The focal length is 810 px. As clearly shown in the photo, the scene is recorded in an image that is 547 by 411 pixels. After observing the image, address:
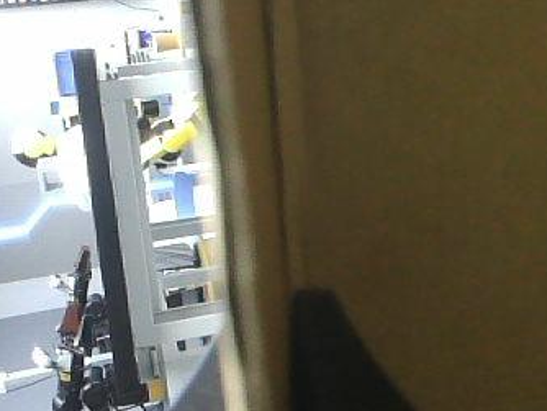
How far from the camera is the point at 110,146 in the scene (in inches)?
68.54

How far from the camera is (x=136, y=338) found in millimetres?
1861

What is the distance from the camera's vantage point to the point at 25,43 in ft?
20.283

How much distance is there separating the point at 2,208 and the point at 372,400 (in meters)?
6.877

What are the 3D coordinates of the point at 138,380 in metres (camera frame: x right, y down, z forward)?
(-0.310, 0.401, 1.909)

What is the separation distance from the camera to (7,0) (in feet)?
19.848

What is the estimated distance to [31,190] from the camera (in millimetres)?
6602

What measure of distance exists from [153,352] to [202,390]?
1.988 meters

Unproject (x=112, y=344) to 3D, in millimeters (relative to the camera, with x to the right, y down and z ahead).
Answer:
(-362, 310, 1855)

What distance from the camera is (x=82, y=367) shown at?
2047 millimetres

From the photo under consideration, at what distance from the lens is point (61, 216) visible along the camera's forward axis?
22.170 feet

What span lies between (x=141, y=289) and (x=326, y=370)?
5.876 ft

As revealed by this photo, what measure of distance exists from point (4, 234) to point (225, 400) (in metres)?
6.971

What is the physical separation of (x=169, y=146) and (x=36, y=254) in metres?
3.647

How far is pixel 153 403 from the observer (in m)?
2.149

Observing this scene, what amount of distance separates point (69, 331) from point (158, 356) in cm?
23.7

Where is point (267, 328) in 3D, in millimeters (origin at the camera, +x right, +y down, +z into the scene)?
(-1, 15, 103)

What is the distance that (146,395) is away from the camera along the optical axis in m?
2.044
